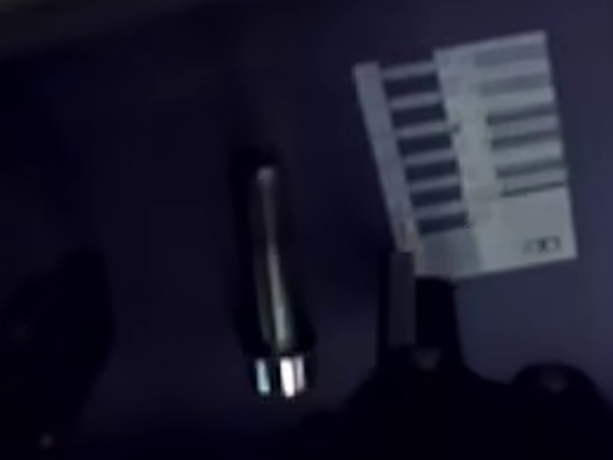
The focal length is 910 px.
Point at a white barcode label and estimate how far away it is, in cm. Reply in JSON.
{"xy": [458, 107], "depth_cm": 16.8}
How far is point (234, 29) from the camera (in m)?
0.162
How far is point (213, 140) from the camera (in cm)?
17.3
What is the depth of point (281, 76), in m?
0.166
